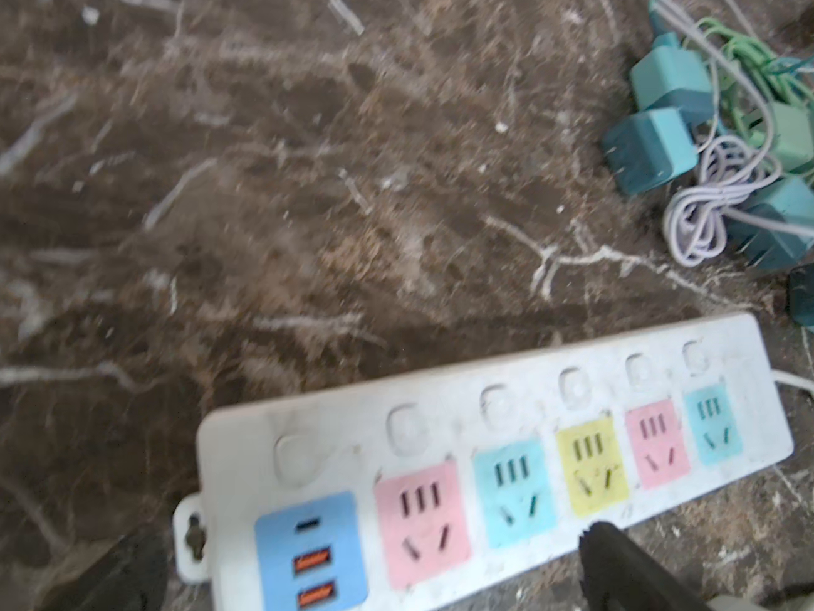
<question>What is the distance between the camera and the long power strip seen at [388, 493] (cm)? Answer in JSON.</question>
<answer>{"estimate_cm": 15.2}</answer>
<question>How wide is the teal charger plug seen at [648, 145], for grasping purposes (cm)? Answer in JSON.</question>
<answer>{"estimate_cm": 5.2}</answer>
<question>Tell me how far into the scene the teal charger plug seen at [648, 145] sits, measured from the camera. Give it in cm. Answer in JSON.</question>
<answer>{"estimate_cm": 24.9}</answer>
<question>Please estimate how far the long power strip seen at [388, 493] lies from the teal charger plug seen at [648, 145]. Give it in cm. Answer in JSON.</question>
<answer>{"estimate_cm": 24.0}</answer>
